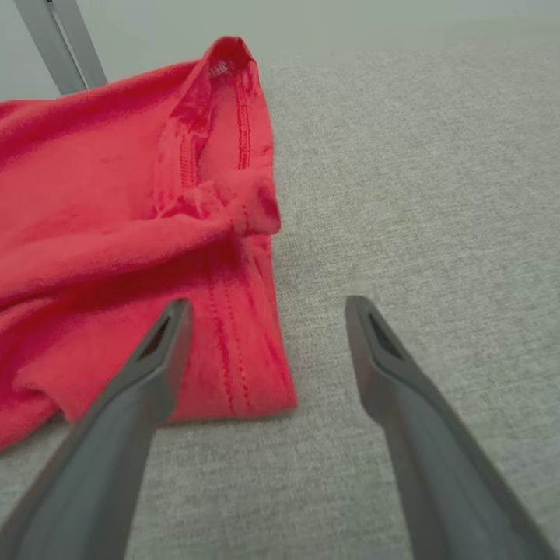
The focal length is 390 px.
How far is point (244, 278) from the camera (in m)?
0.121
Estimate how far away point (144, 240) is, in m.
0.111
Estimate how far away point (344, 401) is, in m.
0.112
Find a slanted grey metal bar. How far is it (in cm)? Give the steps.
Position in the image: (61, 39)
Edges: (38, 52), (86, 29)
Apparent span = sqrt((86 - 38)^2 + (52 - 29)^2) = 53 px
Physical span ≈ 7.6 cm
Distance from the camera = focal length * physical span / apparent span = 390 * 7.6 / 53 = 55.9 cm
